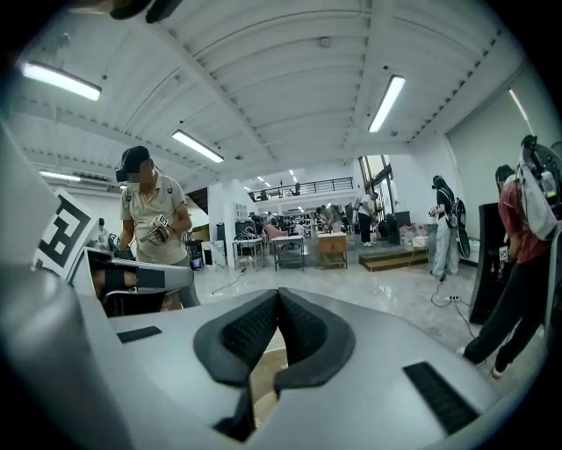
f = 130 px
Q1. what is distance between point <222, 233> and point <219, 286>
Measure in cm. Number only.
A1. 189

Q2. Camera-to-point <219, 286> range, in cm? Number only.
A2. 222

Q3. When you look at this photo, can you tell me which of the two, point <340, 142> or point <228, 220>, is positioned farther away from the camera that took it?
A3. point <228, 220>

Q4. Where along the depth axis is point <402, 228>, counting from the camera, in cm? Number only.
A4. 258

